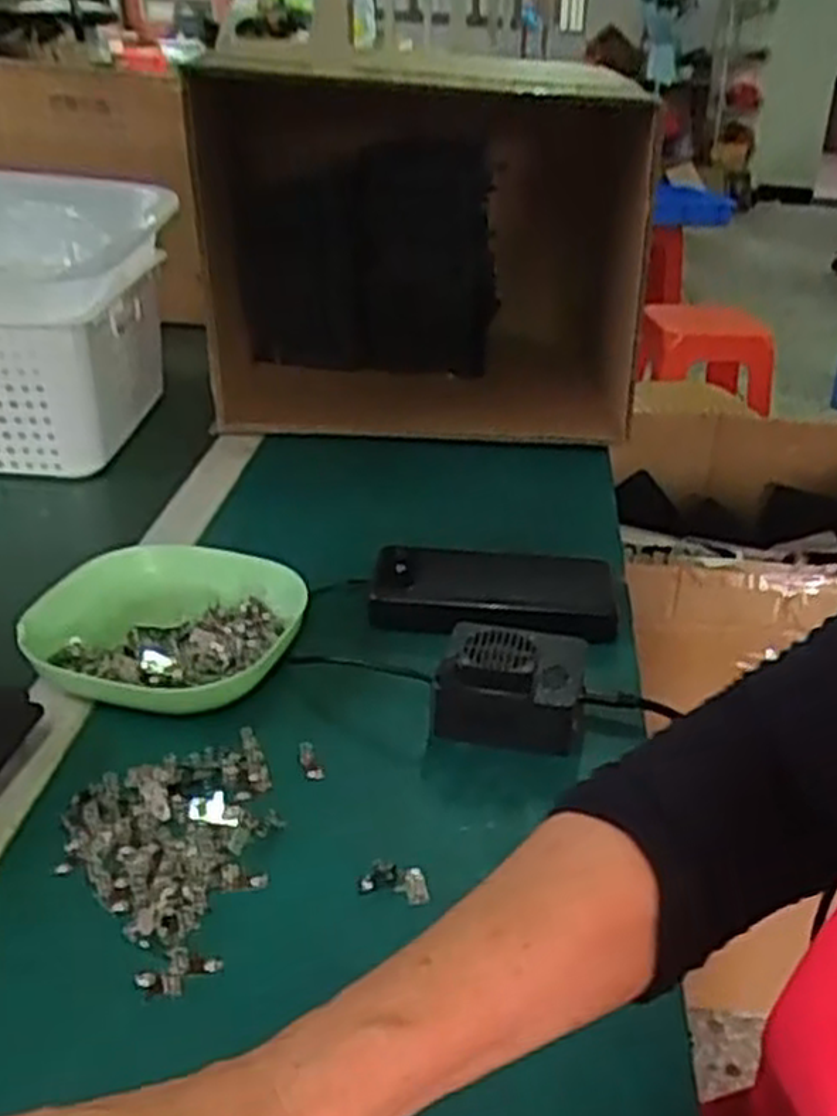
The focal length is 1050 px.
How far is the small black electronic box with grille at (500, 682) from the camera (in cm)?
57.4
